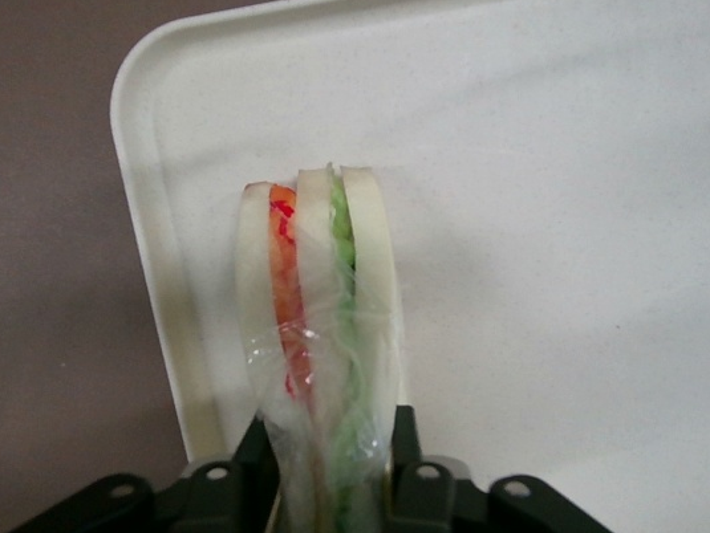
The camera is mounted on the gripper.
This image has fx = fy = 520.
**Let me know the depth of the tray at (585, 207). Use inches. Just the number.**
8

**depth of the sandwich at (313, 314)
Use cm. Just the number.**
14

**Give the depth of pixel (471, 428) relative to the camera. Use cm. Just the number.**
21

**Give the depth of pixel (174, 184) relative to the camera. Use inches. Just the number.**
8

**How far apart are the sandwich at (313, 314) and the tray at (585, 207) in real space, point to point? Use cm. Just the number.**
12

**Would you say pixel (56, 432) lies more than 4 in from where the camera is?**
yep

